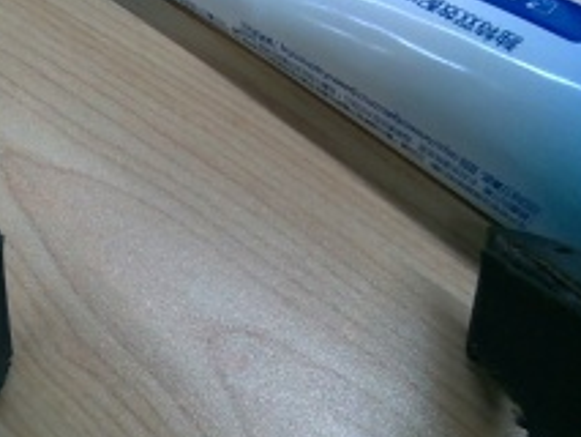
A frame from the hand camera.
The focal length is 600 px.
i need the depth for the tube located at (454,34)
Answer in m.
Around 0.106 m.

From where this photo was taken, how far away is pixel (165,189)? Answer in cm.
Pixel (165,189) sits about 11.6 cm away.

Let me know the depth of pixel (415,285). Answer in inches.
It's about 4.5 in away.

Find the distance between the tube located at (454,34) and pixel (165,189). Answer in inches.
Looks like 2.3 in.

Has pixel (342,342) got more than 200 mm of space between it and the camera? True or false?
False.

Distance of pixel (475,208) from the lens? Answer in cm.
It's roughly 12.3 cm from the lens.

